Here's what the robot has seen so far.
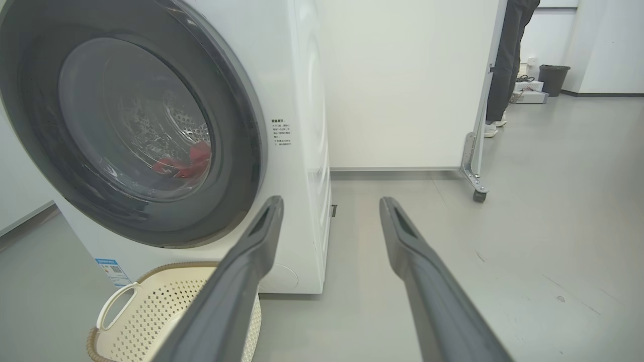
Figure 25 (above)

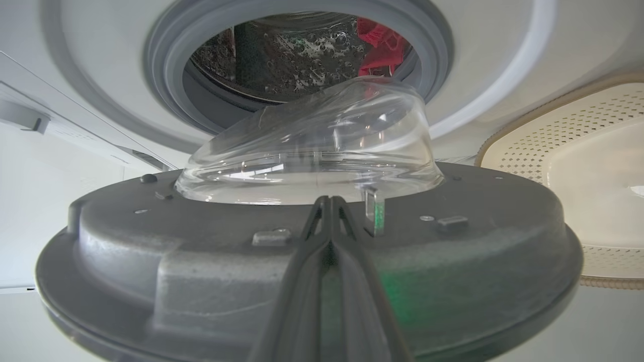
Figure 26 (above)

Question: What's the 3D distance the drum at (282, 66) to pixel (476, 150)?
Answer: 381 mm

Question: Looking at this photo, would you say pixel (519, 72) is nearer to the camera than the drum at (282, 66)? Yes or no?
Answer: yes

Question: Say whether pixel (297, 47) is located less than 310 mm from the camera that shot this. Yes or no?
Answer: no

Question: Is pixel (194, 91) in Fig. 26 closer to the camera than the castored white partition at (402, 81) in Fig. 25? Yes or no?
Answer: yes

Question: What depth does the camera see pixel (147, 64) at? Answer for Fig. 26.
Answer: 191 mm

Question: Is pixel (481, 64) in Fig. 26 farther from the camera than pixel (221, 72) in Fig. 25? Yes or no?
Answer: no

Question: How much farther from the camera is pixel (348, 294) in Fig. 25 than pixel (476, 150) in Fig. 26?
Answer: 182 mm

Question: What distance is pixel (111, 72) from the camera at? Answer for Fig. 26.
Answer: 196 mm

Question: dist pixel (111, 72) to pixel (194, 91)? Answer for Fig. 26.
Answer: 79 mm

